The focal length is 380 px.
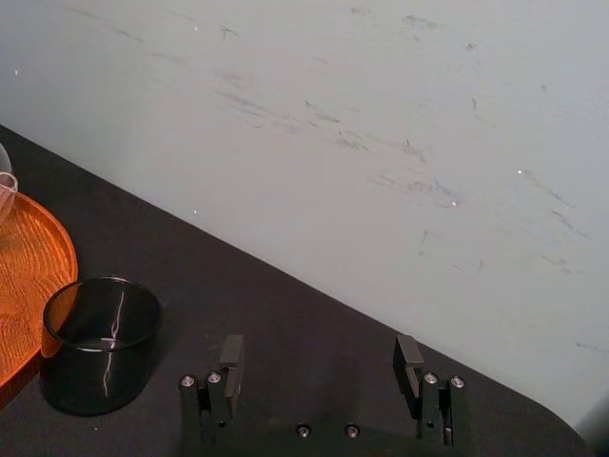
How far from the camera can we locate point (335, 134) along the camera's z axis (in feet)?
1.232

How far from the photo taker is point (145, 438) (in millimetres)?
228

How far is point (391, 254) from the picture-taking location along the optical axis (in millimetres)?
399

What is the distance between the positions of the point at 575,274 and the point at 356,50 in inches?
11.63

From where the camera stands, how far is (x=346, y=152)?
378 millimetres

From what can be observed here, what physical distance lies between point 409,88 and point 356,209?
0.128 metres

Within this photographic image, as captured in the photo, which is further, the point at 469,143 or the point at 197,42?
the point at 197,42

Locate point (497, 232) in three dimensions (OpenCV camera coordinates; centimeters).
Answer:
(18.5, -0.1, 36.2)

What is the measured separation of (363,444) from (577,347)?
36.4cm

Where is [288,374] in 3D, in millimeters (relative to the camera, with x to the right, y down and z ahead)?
(-15, 117, 311)

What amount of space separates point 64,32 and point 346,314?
1.500ft

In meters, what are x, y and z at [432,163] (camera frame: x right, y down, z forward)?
(0.120, -0.068, 0.358)

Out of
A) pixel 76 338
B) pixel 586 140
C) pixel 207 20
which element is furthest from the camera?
pixel 207 20

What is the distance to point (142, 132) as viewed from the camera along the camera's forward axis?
1.447ft

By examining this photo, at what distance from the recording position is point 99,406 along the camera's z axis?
0.740 ft

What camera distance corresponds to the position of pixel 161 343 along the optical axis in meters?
0.293

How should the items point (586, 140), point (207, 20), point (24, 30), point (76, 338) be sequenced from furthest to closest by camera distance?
point (24, 30), point (207, 20), point (586, 140), point (76, 338)

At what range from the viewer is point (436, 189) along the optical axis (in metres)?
0.365

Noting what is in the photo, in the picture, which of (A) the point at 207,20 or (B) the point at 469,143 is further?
(A) the point at 207,20

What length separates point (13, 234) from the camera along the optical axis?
331mm

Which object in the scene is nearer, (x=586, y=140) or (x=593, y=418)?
(x=586, y=140)

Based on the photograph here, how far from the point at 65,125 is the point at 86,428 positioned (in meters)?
0.400

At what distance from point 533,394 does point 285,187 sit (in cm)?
35.2
